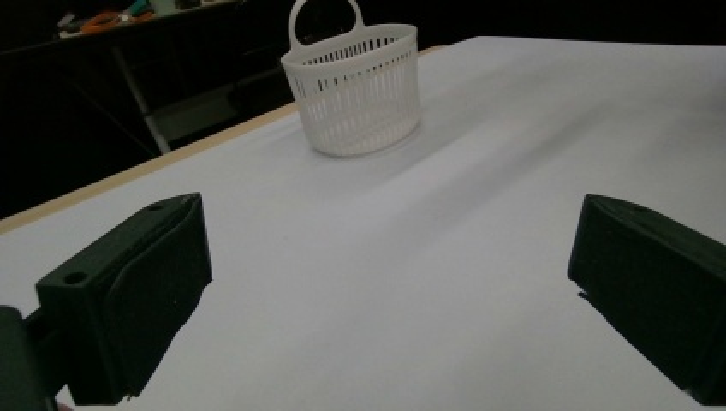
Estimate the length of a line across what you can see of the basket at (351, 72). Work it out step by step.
Real size ~ 12.3 cm
Edges: (287, 79), (417, 73)
Size in pixels = sqrt((417 - 287)**2 + (79 - 73)**2) = 130 px
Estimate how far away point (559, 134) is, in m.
0.346
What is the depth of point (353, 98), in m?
0.331
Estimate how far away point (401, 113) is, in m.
0.361
